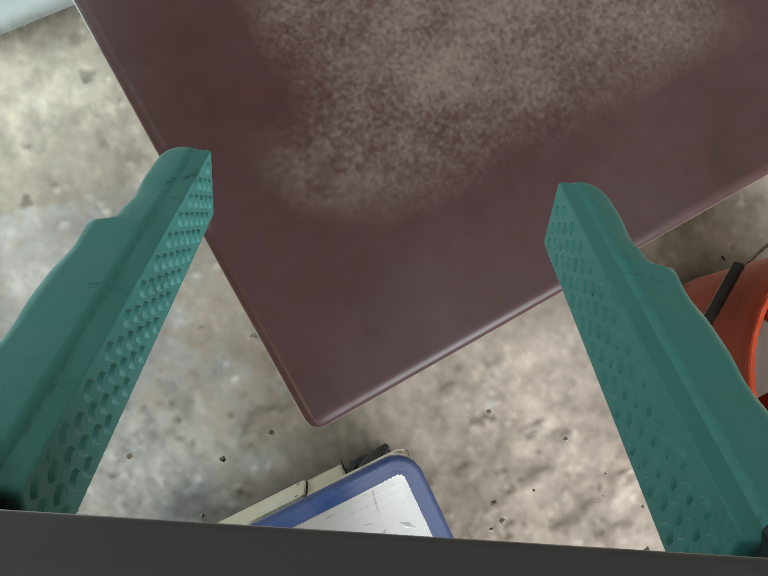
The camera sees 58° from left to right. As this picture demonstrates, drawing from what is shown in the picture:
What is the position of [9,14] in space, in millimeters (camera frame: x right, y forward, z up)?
(-434, 806, 317)

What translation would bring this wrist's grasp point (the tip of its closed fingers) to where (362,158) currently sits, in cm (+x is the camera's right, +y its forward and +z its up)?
(-1.1, 18.1, 4.3)

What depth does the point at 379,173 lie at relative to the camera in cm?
34.8

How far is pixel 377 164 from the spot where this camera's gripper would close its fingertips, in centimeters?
18.6

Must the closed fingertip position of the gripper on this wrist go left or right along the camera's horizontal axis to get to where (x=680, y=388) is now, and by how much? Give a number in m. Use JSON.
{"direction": "right", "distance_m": 0.044}

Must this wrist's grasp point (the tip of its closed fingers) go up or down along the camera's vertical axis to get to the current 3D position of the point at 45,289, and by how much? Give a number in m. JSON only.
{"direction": "down", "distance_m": 0.022}

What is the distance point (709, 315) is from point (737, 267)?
56mm

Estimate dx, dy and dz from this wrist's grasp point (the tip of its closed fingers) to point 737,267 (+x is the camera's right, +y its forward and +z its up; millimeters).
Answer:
(353, 528, -1)

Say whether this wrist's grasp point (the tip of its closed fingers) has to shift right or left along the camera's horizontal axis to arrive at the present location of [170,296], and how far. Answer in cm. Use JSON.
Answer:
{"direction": "left", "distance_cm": 4.0}

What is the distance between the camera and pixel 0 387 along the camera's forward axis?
8.8 centimetres

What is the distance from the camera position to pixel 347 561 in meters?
0.060

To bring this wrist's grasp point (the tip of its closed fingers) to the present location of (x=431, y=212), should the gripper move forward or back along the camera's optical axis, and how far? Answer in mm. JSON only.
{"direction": "forward", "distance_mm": 183}

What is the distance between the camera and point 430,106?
0.352 metres

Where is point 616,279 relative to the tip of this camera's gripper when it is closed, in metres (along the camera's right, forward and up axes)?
(0.043, -0.039, -0.020)

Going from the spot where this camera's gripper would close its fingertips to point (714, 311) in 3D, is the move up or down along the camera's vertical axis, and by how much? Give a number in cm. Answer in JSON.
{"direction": "down", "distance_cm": 4.5}

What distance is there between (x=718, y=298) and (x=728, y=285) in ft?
0.054

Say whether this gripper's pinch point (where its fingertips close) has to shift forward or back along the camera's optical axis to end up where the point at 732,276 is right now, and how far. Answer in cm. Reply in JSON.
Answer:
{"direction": "forward", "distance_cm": 52.7}

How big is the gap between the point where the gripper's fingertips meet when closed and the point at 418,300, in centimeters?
18.4

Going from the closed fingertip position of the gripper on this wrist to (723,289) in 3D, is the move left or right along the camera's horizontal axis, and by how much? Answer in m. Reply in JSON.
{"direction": "right", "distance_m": 0.338}
